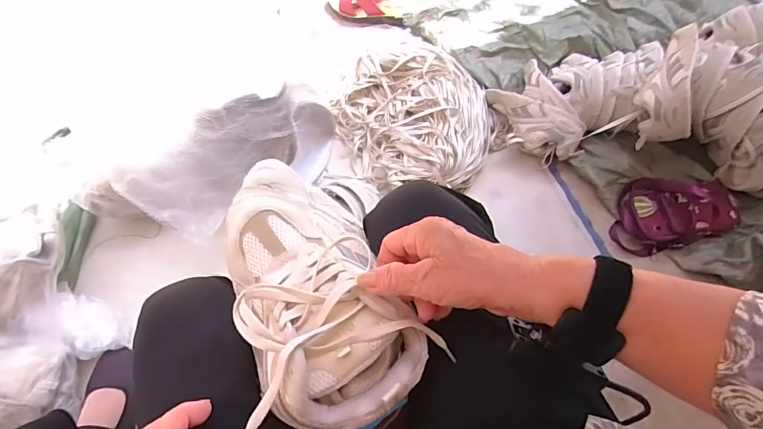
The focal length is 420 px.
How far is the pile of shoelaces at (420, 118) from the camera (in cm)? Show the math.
Edge pixels: (334, 118), (493, 118)
Actual size: about 33.5 cm
Size in pixels = 493 - 334 = 159 px
Depth = focal length * actual size / size in pixels = 420 * 33.5 / 159 = 88.5 cm
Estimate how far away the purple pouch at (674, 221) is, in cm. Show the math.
Edge pixels: (612, 224), (739, 223)
Actual size: about 25.4 cm
Size in pixels = sqrt((739 - 612)^2 + (224 - 223)^2) = 127 px
Depth = focal length * actual size / size in pixels = 420 * 25.4 / 127 = 84.0 cm
